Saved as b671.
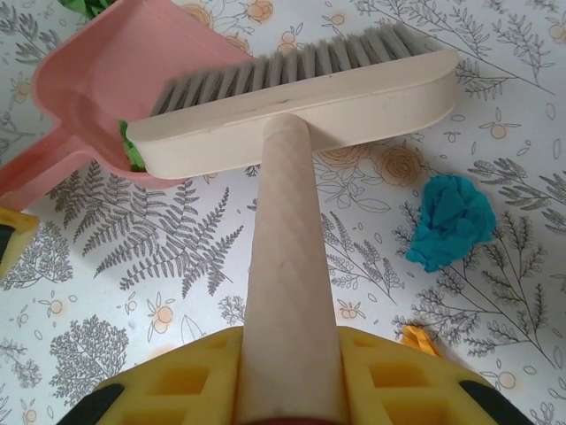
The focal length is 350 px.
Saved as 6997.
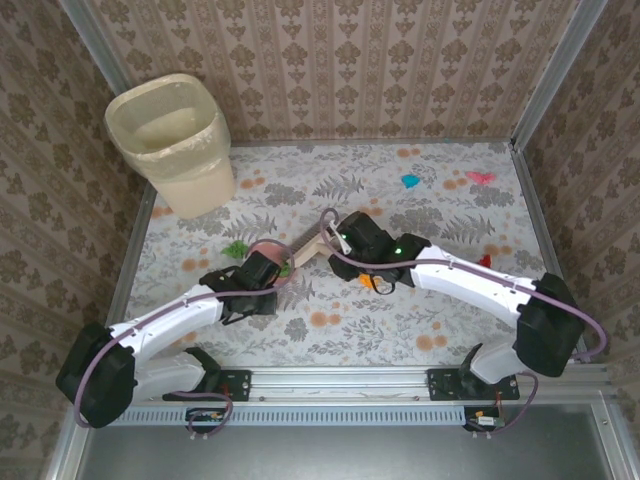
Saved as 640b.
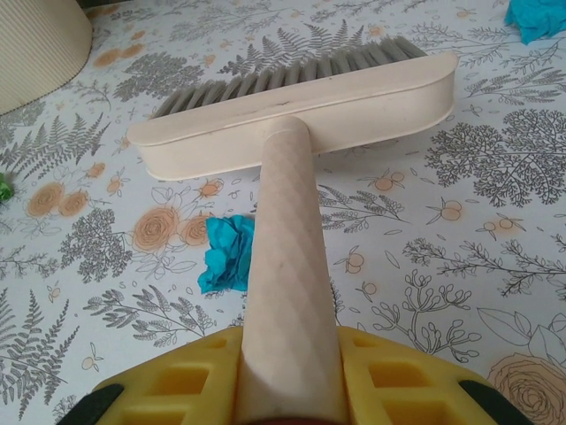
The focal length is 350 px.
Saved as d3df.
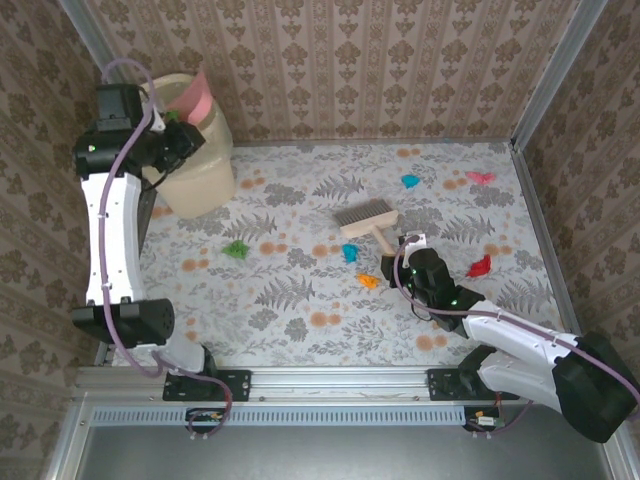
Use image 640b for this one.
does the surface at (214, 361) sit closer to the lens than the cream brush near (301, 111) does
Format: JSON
{"estimate": true}

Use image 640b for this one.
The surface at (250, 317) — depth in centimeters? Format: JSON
{"estimate_cm": 8.2}

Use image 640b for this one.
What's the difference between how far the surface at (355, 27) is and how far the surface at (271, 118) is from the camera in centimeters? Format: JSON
{"estimate_cm": 20.4}

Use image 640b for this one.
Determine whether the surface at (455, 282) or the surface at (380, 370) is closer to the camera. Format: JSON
{"estimate": "surface at (380, 370)"}

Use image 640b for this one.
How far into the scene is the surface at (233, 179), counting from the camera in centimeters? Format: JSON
{"estimate_cm": 28.2}

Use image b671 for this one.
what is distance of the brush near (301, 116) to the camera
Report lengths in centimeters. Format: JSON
{"estimate_cm": 14.6}

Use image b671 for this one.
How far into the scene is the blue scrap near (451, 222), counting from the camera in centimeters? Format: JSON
{"estimate_cm": 19.7}

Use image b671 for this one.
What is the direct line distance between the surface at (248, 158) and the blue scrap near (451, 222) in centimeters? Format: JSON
{"estimate_cm": 12.3}

